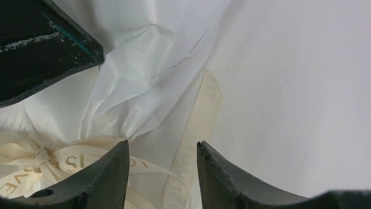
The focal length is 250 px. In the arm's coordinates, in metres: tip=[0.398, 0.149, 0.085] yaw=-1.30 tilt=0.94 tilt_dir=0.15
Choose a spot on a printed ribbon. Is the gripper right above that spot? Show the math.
Printed ribbon: at (26, 163)
Going straight down, the gripper lands at: (150, 140)
Offset right in the picture ≈ -0.086 m
Offset up in the picture ≈ -0.011 m
Picture right, in the arm's axes = (cos(yaw), sin(yaw)) = (cos(-1.30), sin(-1.30)) = (0.267, -0.964)
Picture up, in the arm's axes = (-sin(yaw), cos(yaw)) = (0.964, 0.267)
Move = offset right * picture right + offset up * picture up = -0.086 * (0.267, -0.964) + (-0.011) * (0.964, 0.267) = (-0.034, 0.080) m
Goal = tip + move = (0.398, 0.149) + (-0.034, 0.080) = (0.364, 0.229) m
Length of the move = sqrt((-0.034)^2 + 0.080^2) = 0.087 m
Lined up (within 0.02 m)? 0.087 >= 0.02, so no
